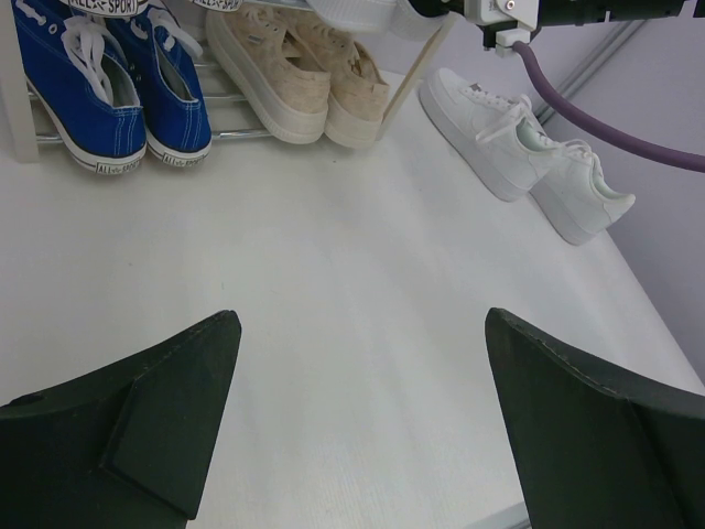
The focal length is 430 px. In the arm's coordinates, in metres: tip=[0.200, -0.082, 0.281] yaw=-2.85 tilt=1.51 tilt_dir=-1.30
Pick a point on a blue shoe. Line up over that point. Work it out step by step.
Blue shoe: at (72, 57)
Going straight down, the gripper lands at: (225, 467)
Offset right in the image ≈ -0.208 m
Offset up in the image ≈ 0.290 m
Image right, in the arm's axes = (cos(yaw), sin(yaw)) = (cos(-2.85), sin(-2.85)) = (-0.958, -0.287)
Image up, in the arm's axes = (-sin(yaw), cos(yaw)) = (0.287, -0.958)
Move = offset right × image right + offset up × image up = -0.208 × (-0.958, -0.287) + 0.290 × (0.287, -0.958) = (0.282, -0.218) m
Target = tip + move = (0.200, -0.082) + (0.282, -0.218) = (0.482, -0.300) m
Distance to move = √(0.282² + (-0.218)²) = 0.356 m
Already lined up (within 0.02 m)? 0.356 ≥ 0.02, so no
